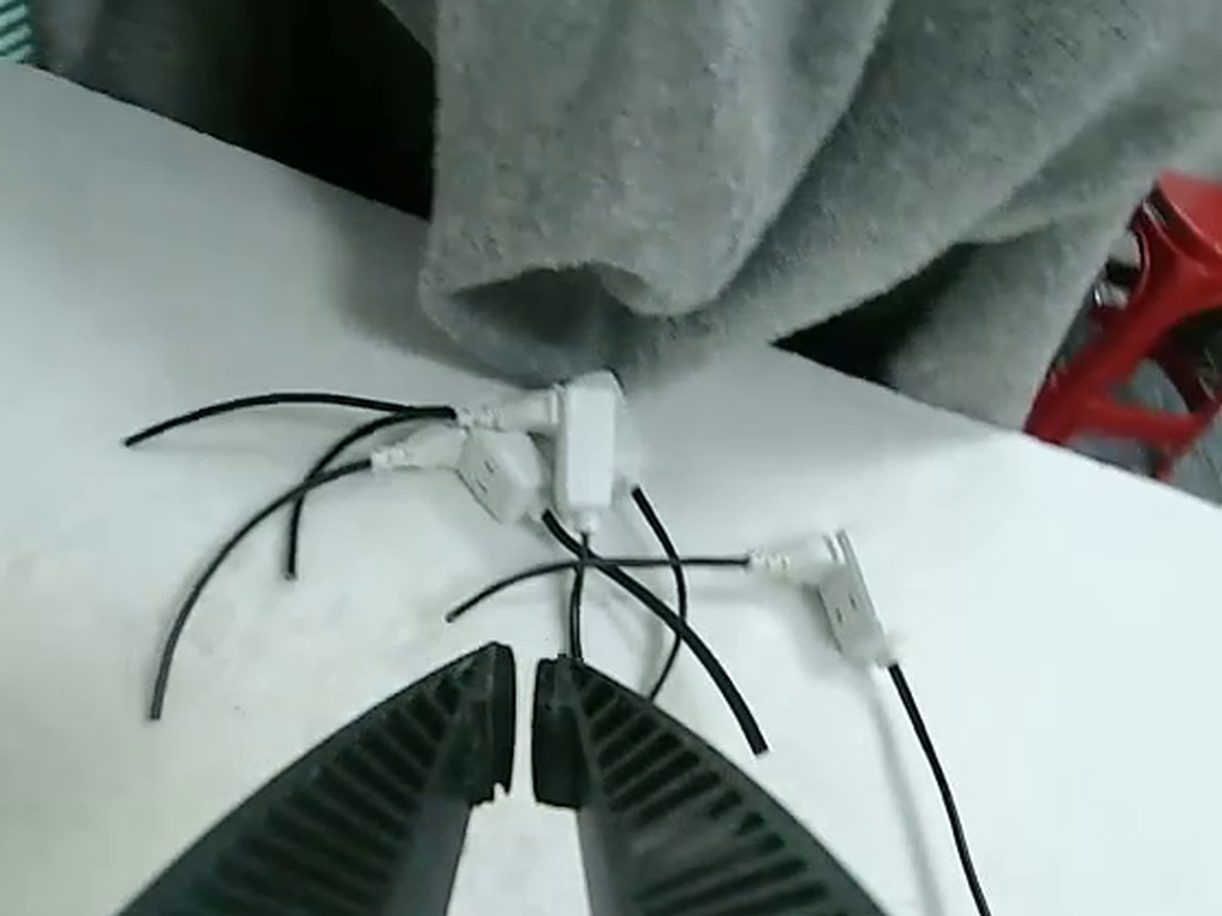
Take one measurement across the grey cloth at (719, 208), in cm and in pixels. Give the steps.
Actual size ≈ 27.1 cm
Opposite edges: (433, 208), (1131, 208)
Size in pixels = 1131 - 433 = 698 px
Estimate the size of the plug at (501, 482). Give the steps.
Actual size ≈ 3.5 cm
Opposite edges: (499, 518), (504, 431)
Size in pixels = √((504 - 499)² + (518 - 431)²) = 87 px
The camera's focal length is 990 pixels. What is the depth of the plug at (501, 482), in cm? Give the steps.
Depth = focal length × actual size / size in pixels = 990 × 3.5 / 87 = 39.8 cm
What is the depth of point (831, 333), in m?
0.51
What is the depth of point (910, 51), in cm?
30.3
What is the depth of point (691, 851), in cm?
9.4
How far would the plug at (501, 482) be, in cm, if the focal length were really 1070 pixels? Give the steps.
Depth = focal length × actual size / size in pixels = 1070 × 3.5 / 87 = 43.0 cm
